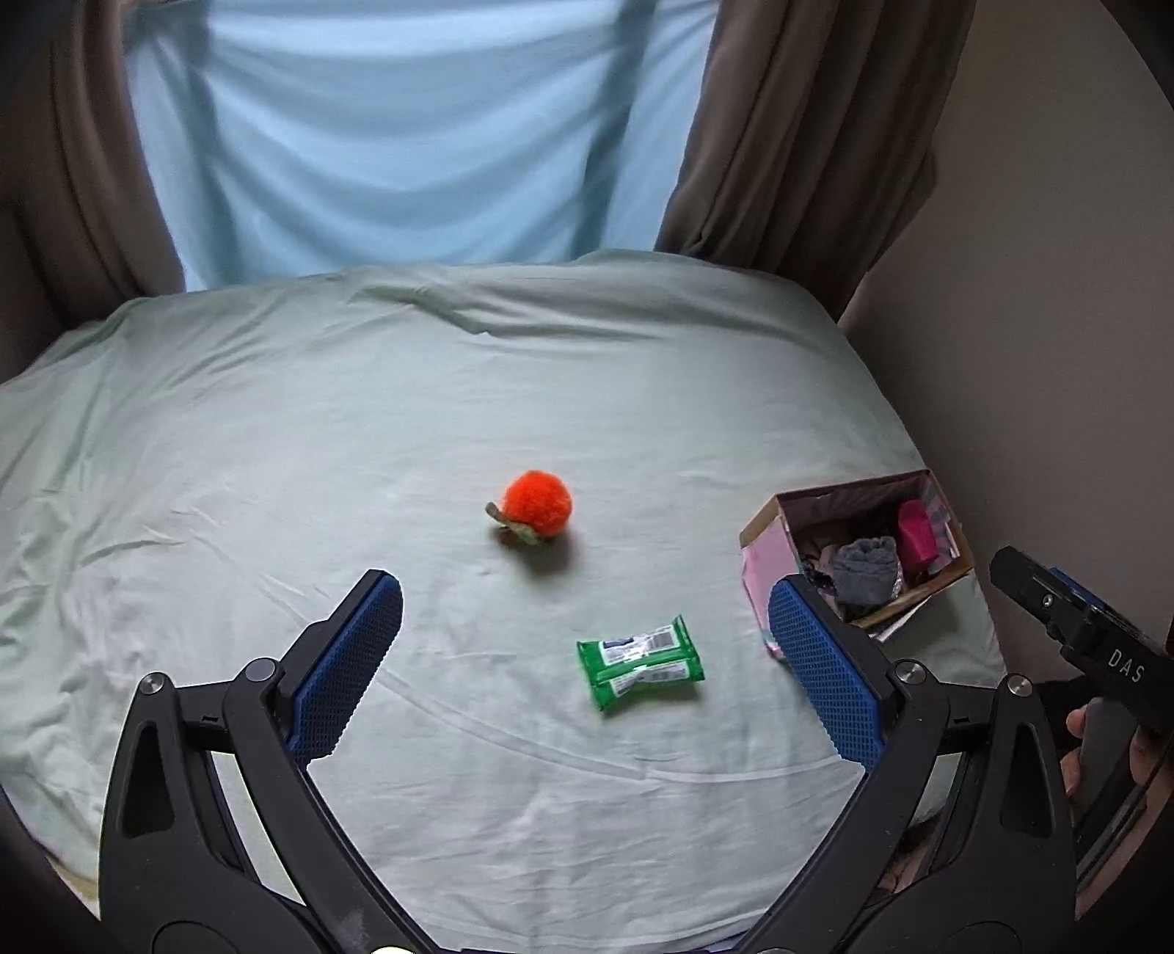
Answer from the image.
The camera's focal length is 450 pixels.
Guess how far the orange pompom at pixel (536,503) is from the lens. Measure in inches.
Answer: 17.7 inches
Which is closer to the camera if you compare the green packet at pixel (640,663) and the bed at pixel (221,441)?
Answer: the green packet
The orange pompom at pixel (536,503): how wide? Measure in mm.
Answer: 75 millimeters
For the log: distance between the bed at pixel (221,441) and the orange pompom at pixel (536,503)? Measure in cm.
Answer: 45.4 centimeters
